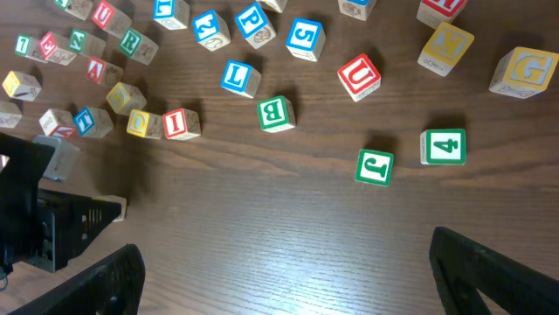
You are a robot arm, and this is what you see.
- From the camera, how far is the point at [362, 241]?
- About 11.4 inches
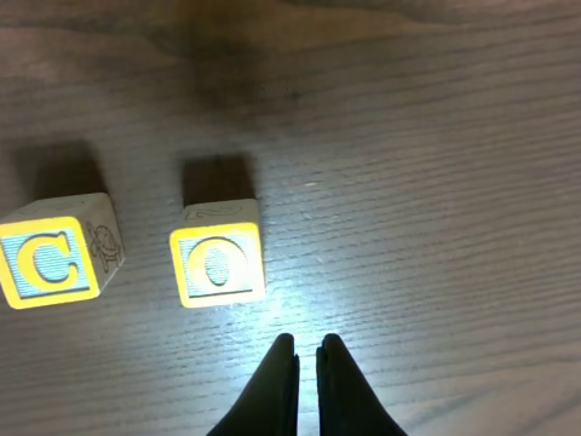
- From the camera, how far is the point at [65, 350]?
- About 6.8 inches
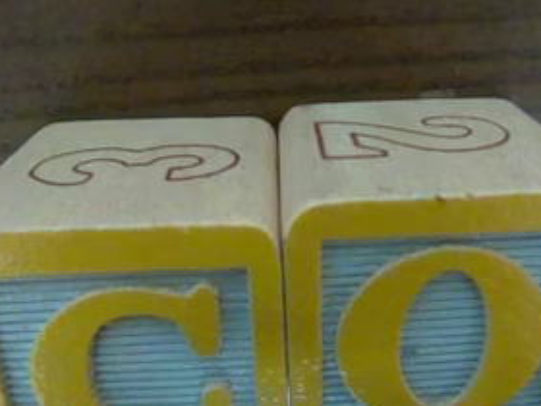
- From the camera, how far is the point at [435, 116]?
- About 2.8 inches
